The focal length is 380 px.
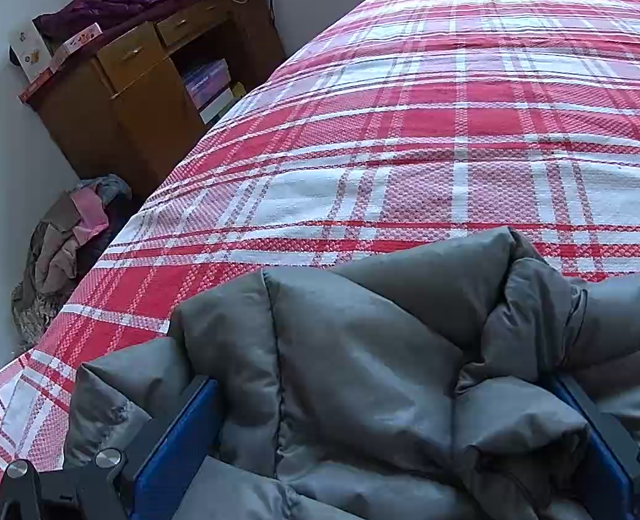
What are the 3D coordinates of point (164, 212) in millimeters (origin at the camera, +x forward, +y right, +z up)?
(256, -113, 34)

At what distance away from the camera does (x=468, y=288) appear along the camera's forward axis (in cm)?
10.0

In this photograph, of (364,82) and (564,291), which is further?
(364,82)

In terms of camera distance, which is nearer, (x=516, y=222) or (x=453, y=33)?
(x=516, y=222)

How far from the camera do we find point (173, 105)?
129.1 centimetres

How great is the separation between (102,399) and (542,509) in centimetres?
12.7

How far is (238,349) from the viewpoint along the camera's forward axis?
0.353ft

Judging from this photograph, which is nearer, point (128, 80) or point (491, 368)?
point (491, 368)

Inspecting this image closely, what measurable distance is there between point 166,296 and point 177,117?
135.6 cm

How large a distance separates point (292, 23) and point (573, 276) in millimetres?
2114

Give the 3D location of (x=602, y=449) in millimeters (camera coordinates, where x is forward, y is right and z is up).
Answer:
(57, 59, -42)

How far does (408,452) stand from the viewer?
8.2 cm

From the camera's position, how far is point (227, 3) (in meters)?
1.43

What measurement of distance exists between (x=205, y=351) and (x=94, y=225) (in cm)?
137.6

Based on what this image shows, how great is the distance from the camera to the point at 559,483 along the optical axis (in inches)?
2.71

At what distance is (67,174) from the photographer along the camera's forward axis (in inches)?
56.02

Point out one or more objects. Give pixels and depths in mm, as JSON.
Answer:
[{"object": "grey puffer jacket", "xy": [375, 367], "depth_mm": 93}]

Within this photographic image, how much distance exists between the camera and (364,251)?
15.6cm
